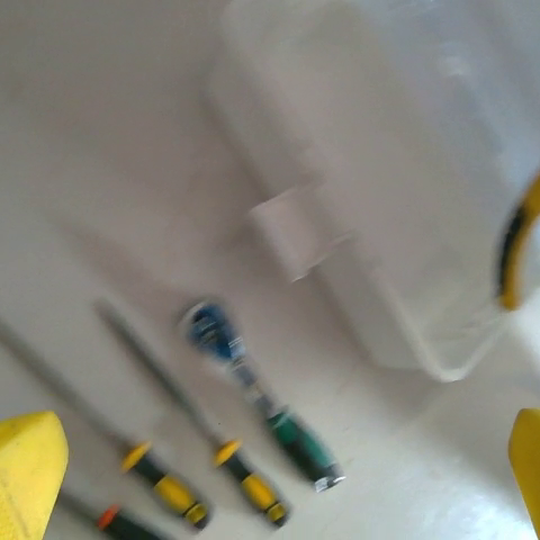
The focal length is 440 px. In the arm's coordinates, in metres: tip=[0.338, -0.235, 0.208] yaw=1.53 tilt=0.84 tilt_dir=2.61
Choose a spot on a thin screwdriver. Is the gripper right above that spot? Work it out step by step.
Thin screwdriver: at (180, 497)
Spot straight below the gripper: (137, 406)
Offset right in the image ≈ 0.025 m
Offset up in the image ≈ -0.049 m
Image right, in the arm's axes = (cos(yaw), sin(yaw)) = (cos(1.53), sin(1.53)) = (0.041, 0.999)
Image up, in the arm's axes = (-sin(yaw), cos(yaw)) = (-0.999, 0.041)
Move = offset right × image right + offset up × image up = 0.025 × (0.041, 0.999) + (-0.049) × (-0.999, 0.041) = (0.050, 0.023) m
Target = tip + move = (0.338, -0.235) + (0.050, 0.023) = (0.388, -0.212) m
Length of the move = √(0.050² + 0.023²) = 0.055 m
Lined up (within 0.02 m)? 0.055 ≥ 0.02, so no
